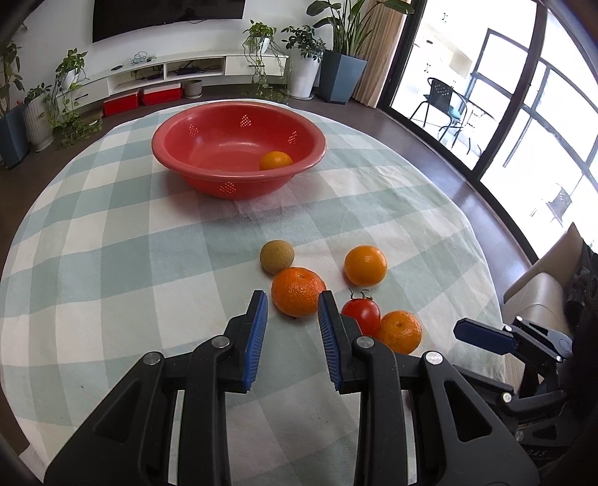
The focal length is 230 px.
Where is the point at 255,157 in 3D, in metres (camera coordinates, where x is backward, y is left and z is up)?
(-0.298, 0.049, 0.112)

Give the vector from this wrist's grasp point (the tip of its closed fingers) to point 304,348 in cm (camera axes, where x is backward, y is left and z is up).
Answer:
(-2.6, -1.0, -4.5)

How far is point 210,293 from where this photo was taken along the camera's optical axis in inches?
6.72

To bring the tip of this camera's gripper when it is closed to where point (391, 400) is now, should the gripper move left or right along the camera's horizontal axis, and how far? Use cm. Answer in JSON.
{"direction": "right", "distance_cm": 2.9}

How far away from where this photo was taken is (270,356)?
14.9cm

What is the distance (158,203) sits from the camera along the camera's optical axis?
0.710 feet

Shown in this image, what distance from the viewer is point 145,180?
0.23m

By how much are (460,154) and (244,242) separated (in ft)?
8.51

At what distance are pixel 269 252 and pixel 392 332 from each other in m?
0.11

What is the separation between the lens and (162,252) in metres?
0.18

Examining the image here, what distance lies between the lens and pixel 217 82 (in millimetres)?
1769

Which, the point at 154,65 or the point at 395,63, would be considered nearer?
the point at 154,65

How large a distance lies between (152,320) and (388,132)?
221.5cm

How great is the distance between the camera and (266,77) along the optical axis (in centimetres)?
170.4

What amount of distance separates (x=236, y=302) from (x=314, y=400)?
0.10m

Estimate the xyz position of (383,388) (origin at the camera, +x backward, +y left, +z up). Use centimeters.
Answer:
(-5.6, -2.8, -4.5)

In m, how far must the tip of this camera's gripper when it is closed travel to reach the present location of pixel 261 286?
0.06

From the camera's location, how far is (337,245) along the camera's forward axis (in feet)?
0.73

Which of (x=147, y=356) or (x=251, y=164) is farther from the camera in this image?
(x=251, y=164)

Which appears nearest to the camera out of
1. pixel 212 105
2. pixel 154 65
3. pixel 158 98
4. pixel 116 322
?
pixel 116 322

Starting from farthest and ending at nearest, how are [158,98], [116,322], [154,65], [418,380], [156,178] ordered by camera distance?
[158,98], [154,65], [156,178], [116,322], [418,380]

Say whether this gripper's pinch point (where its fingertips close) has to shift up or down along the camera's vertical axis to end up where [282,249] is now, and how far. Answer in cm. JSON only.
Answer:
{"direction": "up", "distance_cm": 2.7}

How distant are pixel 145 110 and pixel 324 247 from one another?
2.03m

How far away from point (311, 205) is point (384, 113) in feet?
8.76

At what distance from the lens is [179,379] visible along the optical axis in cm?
6.1

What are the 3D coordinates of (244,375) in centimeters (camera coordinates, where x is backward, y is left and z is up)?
(-6.8, 1.6, -4.6)

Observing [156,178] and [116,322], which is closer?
[116,322]
